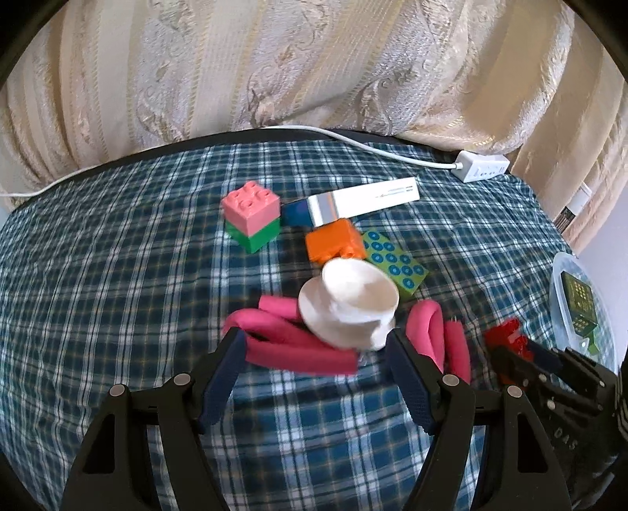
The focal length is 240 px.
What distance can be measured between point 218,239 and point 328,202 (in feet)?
0.317

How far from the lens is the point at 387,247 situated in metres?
0.182

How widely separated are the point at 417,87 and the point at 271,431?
0.366m

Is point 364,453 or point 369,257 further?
point 369,257

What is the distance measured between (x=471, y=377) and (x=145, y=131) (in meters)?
0.480

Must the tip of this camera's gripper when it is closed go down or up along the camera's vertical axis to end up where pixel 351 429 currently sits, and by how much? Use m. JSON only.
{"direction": "down", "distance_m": 0.058}

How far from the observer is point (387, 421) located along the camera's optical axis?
119 mm

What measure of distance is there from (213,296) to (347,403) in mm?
112

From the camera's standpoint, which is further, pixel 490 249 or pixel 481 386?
pixel 490 249

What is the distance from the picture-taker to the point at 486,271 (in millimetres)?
199

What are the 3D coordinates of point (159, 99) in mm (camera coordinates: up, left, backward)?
(231, 214, -222)

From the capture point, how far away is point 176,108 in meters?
0.246

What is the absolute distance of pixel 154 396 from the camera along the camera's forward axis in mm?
62

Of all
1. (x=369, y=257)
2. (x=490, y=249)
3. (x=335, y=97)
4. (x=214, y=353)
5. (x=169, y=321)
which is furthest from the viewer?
(x=335, y=97)

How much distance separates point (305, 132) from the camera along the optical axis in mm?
315

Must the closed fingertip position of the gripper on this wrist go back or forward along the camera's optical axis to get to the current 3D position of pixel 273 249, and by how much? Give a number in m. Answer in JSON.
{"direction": "forward", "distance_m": 0.057}

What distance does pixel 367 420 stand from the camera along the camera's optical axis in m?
0.119

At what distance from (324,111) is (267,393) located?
350mm

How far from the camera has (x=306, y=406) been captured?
121 mm

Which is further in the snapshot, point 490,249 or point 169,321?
point 490,249

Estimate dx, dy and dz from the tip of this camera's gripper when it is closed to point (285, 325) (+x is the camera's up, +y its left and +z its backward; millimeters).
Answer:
(1, 17, -6)

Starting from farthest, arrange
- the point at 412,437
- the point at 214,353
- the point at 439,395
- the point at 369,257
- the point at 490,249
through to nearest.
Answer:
the point at 490,249 > the point at 369,257 > the point at 412,437 > the point at 214,353 > the point at 439,395

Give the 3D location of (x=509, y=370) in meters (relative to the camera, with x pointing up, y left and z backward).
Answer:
(-0.073, -0.137, -0.117)

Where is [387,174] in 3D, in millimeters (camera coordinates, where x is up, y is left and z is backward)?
(113, -89, -274)

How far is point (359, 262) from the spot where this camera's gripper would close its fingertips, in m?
0.053

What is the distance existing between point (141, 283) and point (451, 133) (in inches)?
17.53

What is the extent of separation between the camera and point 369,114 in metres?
0.286
